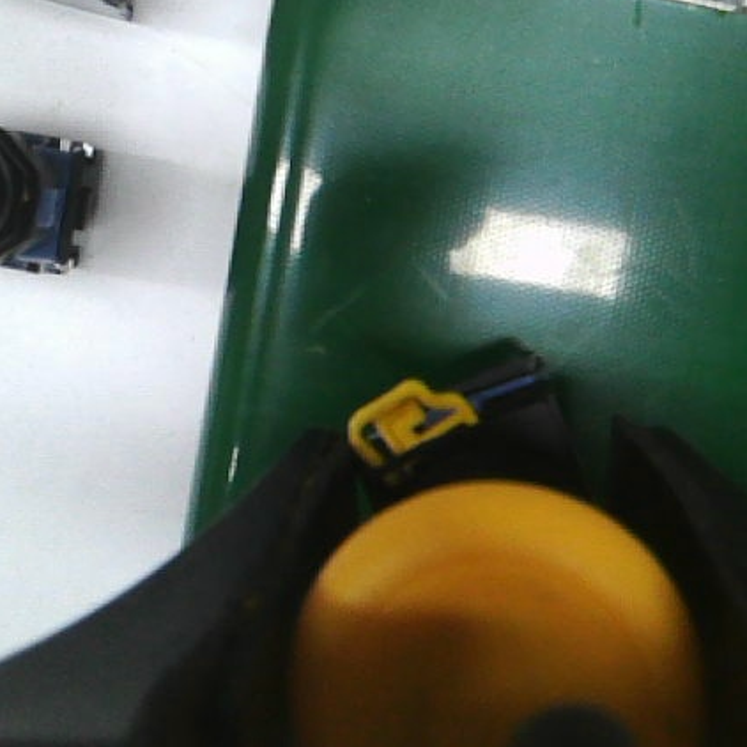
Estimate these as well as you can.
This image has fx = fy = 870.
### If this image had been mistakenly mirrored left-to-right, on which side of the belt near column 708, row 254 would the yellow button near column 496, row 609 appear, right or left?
Right.

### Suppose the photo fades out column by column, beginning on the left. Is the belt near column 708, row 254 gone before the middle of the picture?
No.

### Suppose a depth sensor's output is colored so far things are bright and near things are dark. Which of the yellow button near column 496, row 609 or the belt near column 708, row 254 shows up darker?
The yellow button.

